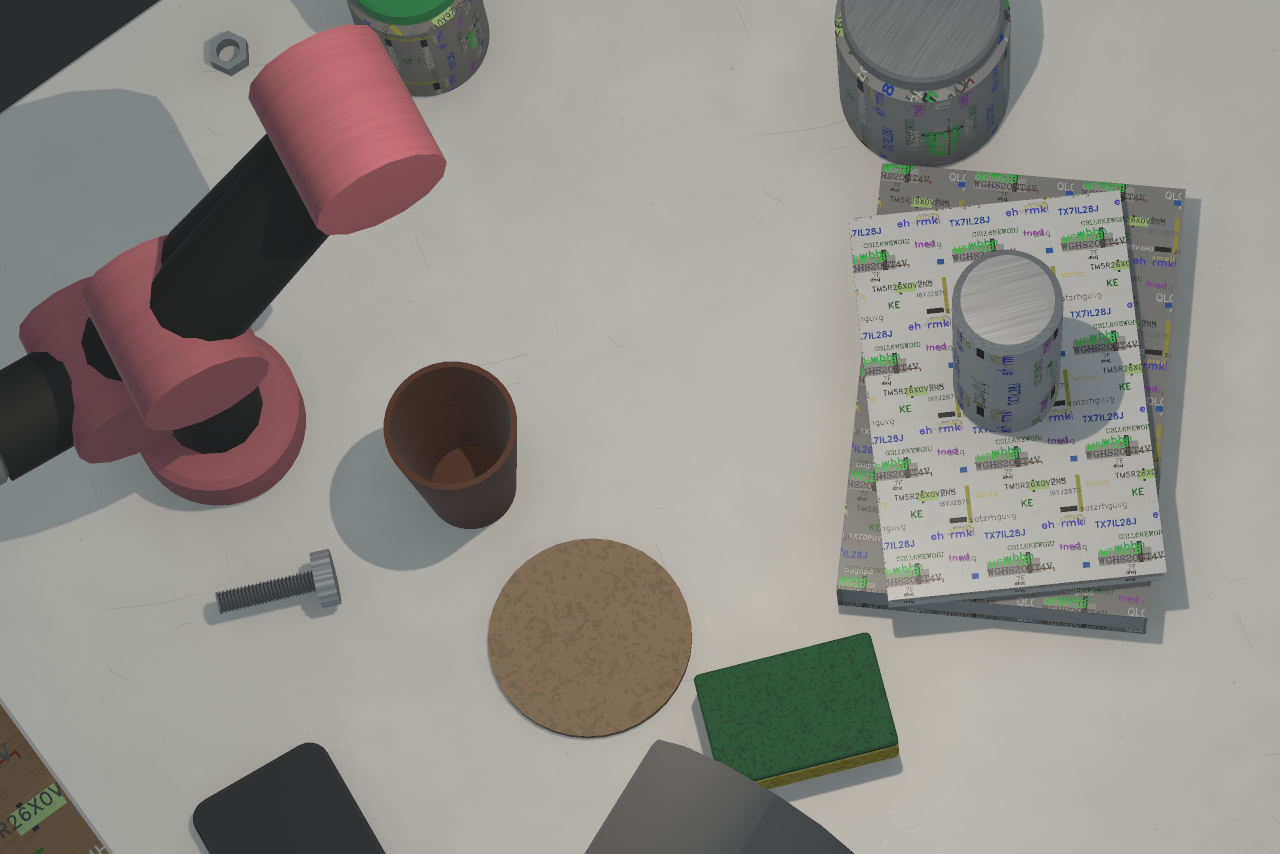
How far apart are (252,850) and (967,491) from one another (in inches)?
15.75

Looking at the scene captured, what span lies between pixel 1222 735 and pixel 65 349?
0.607 meters

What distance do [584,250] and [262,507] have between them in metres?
0.214

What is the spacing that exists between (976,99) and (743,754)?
35.0 centimetres

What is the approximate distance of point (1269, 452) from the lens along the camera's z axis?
8.111ft

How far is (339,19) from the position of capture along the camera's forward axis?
2.576 meters

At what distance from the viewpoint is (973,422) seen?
244.0 centimetres

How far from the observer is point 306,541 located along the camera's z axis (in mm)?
2492

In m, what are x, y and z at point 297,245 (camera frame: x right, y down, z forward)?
(-0.160, -0.085, 2.273)

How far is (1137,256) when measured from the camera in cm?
247.5

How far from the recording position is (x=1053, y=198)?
2.472 metres

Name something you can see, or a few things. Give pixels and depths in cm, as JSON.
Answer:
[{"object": "sponge", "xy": [799, 712], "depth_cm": 241.7}, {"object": "book", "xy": [976, 478], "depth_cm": 243.1}]

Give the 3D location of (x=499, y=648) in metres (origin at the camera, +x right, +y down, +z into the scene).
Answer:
(-0.071, 0.112, 2.465)

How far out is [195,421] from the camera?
93.68 inches

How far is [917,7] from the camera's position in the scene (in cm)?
242.6

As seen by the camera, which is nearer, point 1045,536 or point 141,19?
point 1045,536
